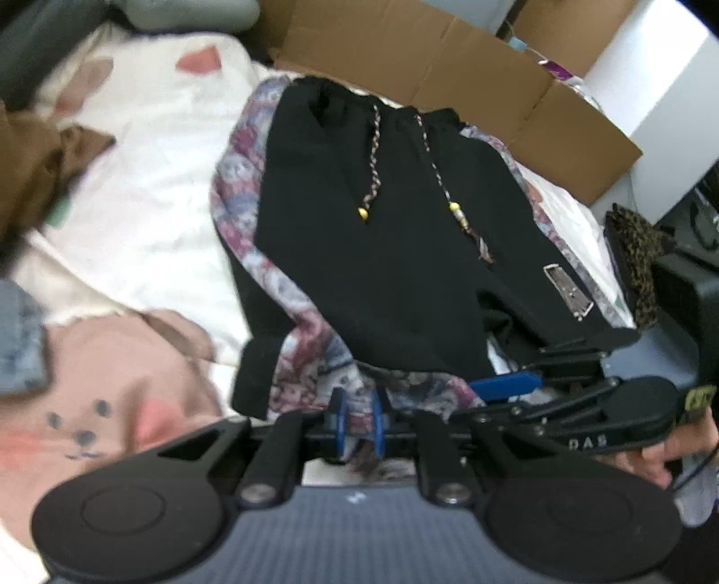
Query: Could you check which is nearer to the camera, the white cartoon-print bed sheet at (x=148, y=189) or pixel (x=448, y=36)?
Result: the white cartoon-print bed sheet at (x=148, y=189)
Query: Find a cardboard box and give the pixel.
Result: (x=450, y=68)
